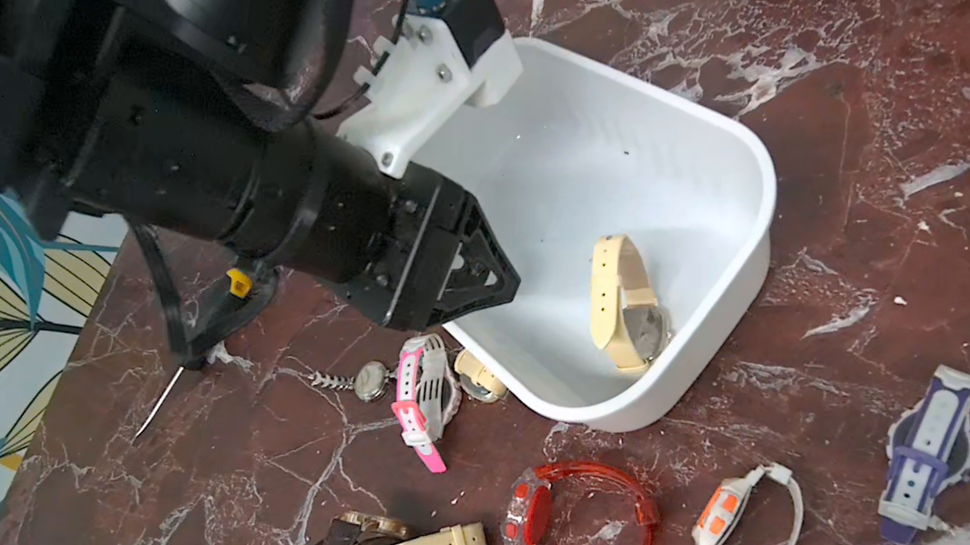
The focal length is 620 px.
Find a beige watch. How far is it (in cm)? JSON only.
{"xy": [628, 318], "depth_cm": 32.3}
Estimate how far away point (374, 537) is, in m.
0.34
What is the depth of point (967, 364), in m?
0.28
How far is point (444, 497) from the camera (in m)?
0.37
